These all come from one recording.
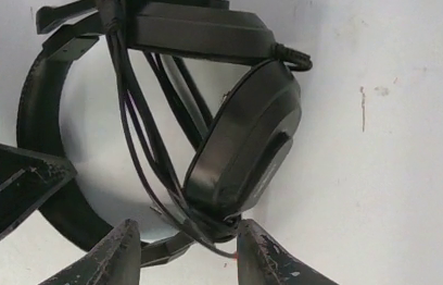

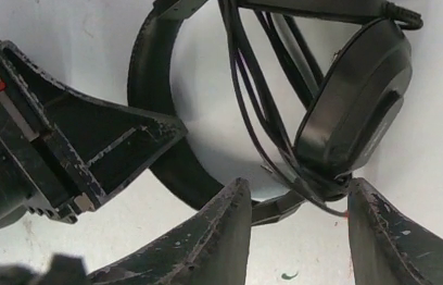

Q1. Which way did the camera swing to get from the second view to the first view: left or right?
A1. right

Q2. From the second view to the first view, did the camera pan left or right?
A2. right

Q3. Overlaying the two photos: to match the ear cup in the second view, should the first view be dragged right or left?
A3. right

